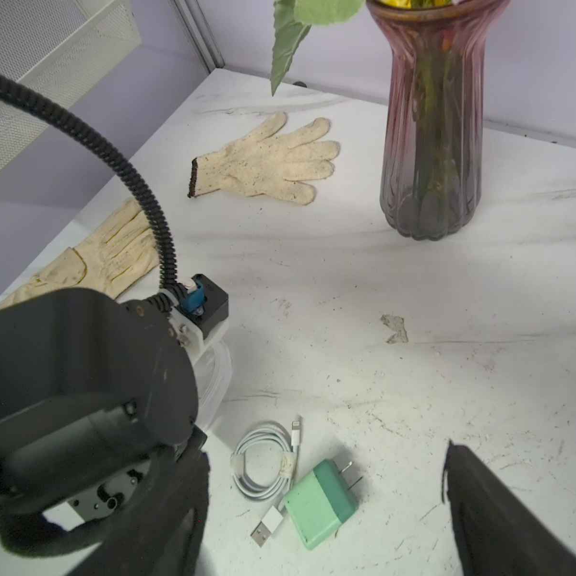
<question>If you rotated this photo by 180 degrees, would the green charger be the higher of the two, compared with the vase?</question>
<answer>yes</answer>
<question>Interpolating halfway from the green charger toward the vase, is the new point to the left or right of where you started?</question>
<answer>right</answer>
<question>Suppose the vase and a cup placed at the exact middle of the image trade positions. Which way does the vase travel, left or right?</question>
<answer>left</answer>
